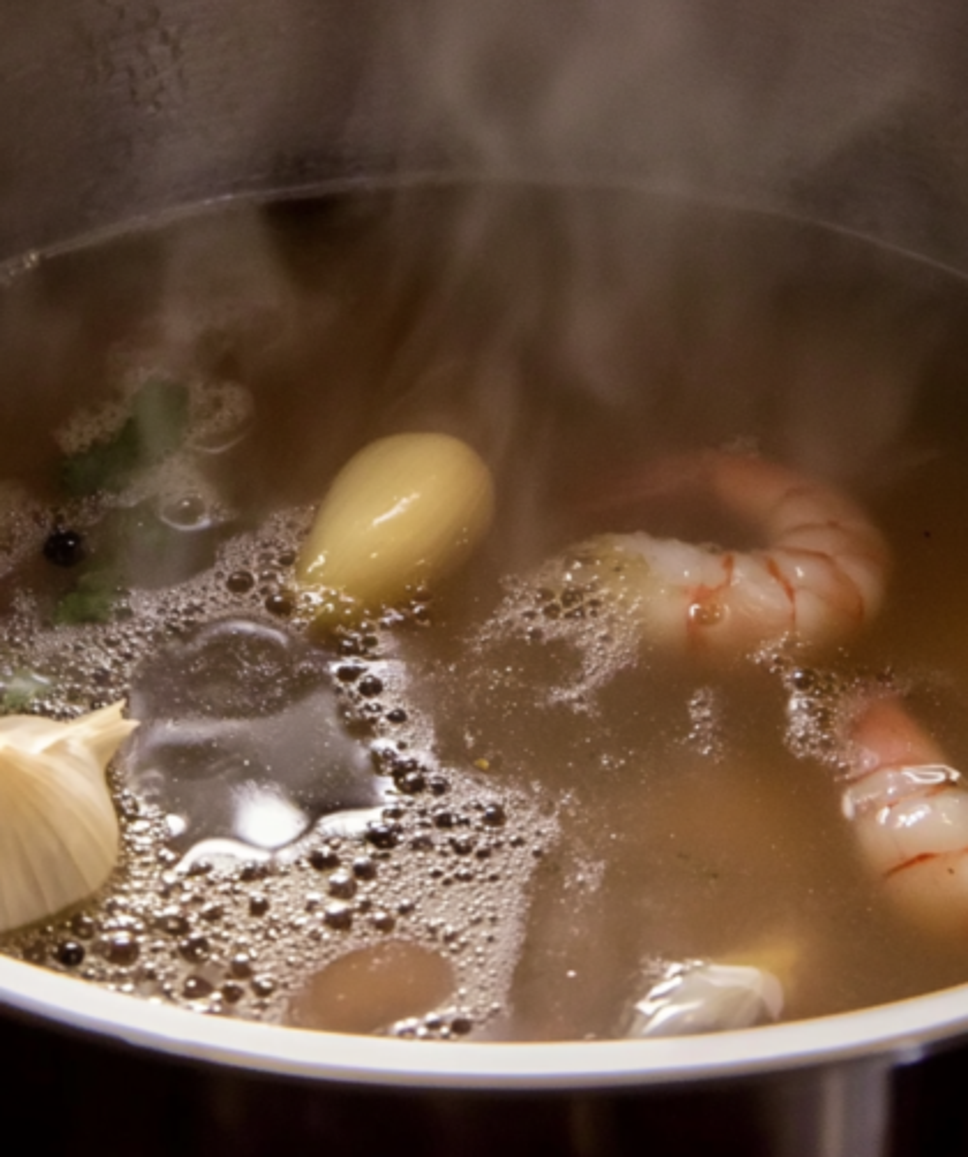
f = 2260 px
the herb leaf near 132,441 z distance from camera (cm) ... 37.2
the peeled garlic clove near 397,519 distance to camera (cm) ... 34.7
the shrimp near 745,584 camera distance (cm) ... 34.1
